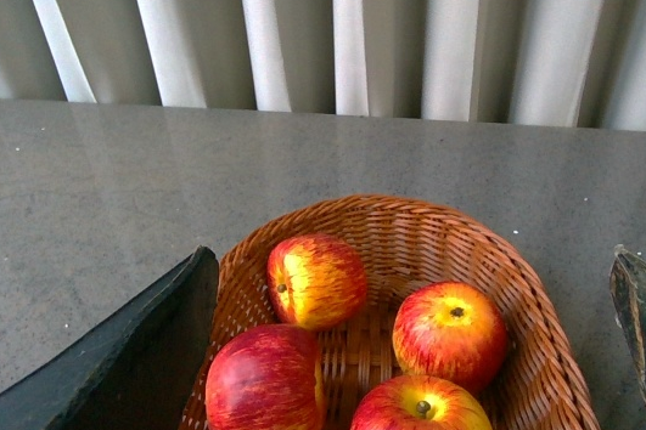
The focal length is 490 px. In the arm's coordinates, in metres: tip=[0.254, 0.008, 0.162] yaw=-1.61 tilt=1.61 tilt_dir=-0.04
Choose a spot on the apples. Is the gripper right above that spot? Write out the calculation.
Apples: pixel (450, 334)
Spot straight below the gripper: below the picture
Offset right in the picture ~ 0.044 m
Offset up in the picture ~ 0.120 m
Picture right, in the arm's axes = (cos(yaw), sin(yaw)) = (cos(-1.61), sin(-1.61)) = (-0.039, -0.999)
Picture up, in the arm's axes = (-sin(yaw), cos(yaw)) = (0.999, -0.039)
Move = offset right * picture right + offset up * picture up = 0.044 * (-0.039, -0.999) + 0.120 * (0.999, -0.039) = (0.118, -0.049) m
Target = tip + move = (0.254, 0.008) + (0.118, -0.049) = (0.372, -0.041) m
Distance to move = sqrt(0.118**2 + (-0.049)**2) = 0.128 m
Lined up (within 0.02 m)? 0.128 >= 0.02, so no
